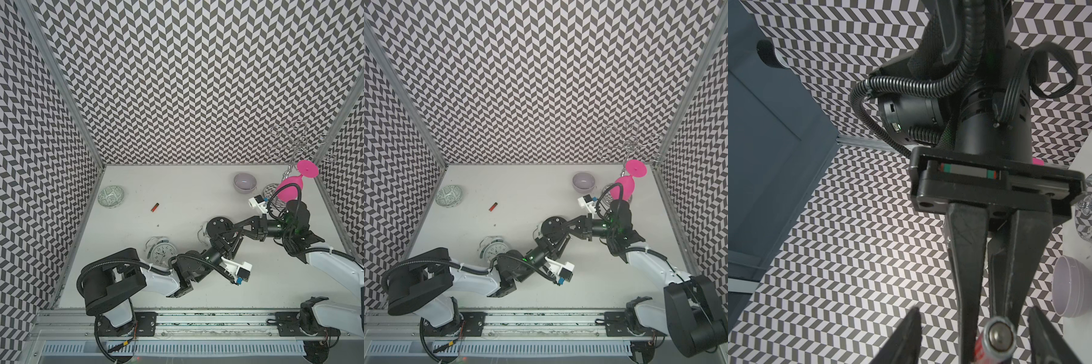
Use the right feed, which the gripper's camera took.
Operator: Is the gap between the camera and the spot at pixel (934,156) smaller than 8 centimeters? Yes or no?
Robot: no
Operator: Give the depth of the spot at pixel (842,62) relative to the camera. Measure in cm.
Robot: The depth is 65.8 centimeters.
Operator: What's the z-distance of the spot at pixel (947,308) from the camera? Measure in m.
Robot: The depth is 0.561 meters.
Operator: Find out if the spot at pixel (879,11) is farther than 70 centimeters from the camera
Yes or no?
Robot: no
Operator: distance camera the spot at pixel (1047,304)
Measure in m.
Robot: Looks like 0.473 meters.
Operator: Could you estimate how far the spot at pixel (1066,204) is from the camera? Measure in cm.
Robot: The camera is 10.0 centimeters from the spot at pixel (1066,204).
